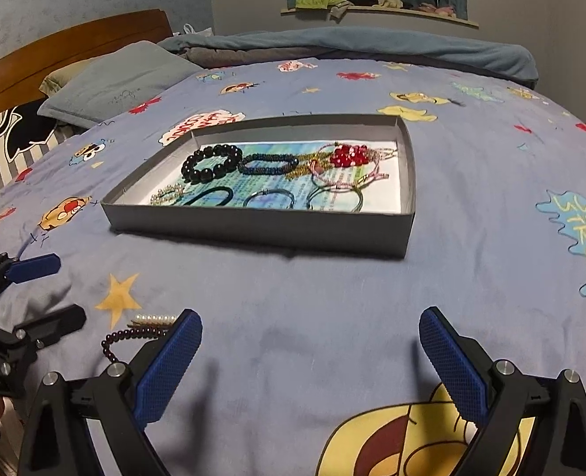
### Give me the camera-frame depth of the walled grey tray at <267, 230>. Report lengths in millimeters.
~181 mm

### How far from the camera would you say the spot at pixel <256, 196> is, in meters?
~0.250 m

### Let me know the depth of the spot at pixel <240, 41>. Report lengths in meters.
~1.019 m

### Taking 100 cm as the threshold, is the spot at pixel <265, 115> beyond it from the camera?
no

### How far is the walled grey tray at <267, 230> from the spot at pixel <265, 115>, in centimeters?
~33.6 cm

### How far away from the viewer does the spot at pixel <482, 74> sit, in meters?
~0.752 m

